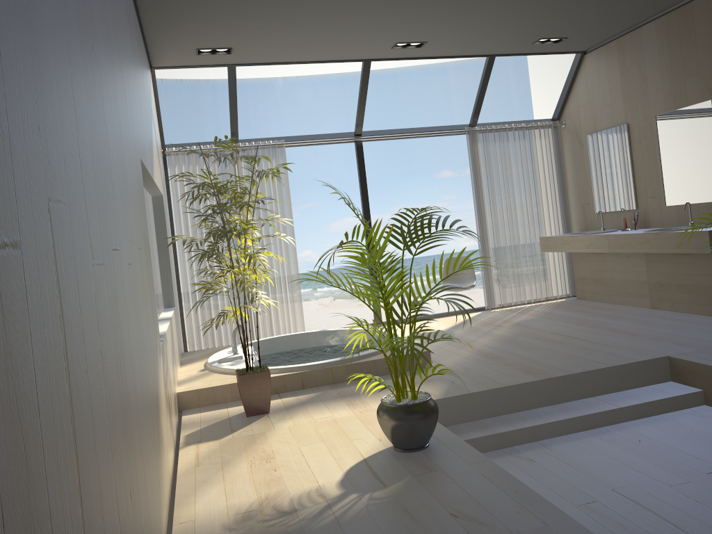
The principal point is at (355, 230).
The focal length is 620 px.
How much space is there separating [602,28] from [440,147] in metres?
11.3

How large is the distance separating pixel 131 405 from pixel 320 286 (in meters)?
15.3

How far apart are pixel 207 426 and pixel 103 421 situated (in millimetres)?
2539

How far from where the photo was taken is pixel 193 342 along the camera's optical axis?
6126mm

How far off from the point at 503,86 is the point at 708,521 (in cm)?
1580

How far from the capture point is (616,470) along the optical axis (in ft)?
10.1

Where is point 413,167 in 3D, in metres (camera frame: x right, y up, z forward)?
(1.61, 1.75, 17.29)

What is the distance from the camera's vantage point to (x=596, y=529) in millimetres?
2529

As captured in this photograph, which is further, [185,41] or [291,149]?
[291,149]

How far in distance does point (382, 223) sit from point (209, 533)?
15.1 metres

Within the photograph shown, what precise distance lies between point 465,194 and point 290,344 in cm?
1218

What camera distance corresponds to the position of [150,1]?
4.13 meters

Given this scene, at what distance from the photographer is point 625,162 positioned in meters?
6.29

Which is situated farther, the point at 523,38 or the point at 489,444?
the point at 523,38

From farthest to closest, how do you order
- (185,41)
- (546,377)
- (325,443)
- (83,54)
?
(185,41) > (546,377) > (325,443) > (83,54)

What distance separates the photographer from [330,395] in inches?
161

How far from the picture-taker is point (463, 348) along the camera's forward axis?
16.9ft

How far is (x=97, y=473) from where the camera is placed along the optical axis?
1174mm

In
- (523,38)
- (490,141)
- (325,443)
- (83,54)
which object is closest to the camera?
(83,54)

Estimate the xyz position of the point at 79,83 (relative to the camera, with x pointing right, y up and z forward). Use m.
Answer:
(-0.66, 0.35, 1.47)

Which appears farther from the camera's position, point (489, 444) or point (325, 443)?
point (489, 444)

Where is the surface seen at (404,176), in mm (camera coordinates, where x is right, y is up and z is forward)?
(1357, 1511, 17287)

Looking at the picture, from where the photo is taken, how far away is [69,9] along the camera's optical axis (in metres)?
1.44
